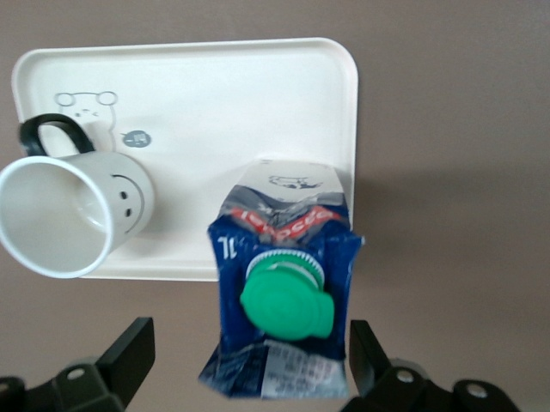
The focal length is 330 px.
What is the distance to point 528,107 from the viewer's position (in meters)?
0.281

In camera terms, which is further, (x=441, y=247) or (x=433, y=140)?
(x=441, y=247)

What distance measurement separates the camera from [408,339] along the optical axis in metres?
0.346

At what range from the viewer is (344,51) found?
277mm

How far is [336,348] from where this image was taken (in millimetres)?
139

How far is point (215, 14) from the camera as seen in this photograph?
0.934 feet

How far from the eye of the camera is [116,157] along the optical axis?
30.3 cm

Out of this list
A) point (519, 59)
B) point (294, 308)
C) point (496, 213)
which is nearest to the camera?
point (294, 308)

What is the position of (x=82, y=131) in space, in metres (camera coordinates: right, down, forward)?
(-0.176, -0.068, 0.298)

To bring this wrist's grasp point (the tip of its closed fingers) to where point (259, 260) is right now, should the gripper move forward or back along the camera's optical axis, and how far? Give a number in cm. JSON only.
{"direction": "back", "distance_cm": 2.5}

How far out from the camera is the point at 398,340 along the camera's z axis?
34.8 centimetres

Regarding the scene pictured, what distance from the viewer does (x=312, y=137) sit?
0.301m

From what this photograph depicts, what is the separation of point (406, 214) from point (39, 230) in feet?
1.062

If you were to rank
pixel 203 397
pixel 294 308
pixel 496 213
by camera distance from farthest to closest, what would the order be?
pixel 203 397
pixel 496 213
pixel 294 308

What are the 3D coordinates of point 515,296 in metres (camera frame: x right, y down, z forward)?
(0.234, 0.088, 0.324)

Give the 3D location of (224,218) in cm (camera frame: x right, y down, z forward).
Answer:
(-2.4, 0.5, 15.0)

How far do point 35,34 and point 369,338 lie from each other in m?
0.372

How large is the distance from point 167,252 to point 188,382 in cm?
16.3

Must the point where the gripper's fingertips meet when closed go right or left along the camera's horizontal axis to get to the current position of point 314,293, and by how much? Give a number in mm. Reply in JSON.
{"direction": "right", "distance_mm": 25}

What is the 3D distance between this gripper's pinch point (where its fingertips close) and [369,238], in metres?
0.190

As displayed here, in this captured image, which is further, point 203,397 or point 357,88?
point 203,397

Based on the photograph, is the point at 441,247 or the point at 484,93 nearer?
the point at 484,93

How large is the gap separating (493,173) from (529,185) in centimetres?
3.4

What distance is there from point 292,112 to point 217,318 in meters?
0.230

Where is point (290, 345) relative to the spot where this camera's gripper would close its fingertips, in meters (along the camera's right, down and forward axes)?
(0.017, 0.000, -0.022)

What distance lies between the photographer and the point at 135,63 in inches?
11.76
